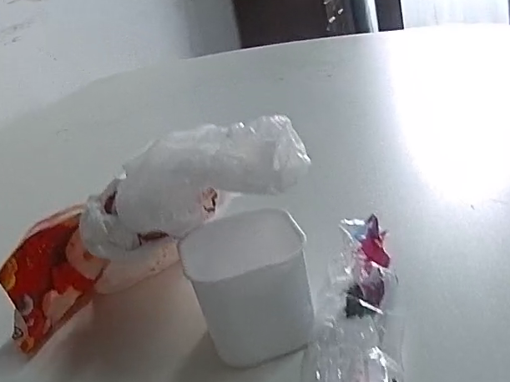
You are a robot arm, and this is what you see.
[INFO] the translucent white plastic container @ (245, 266) width, estimated (inches): 2
[INFO] the translucent white plastic container @ (245, 266) real-world length (inches): 3
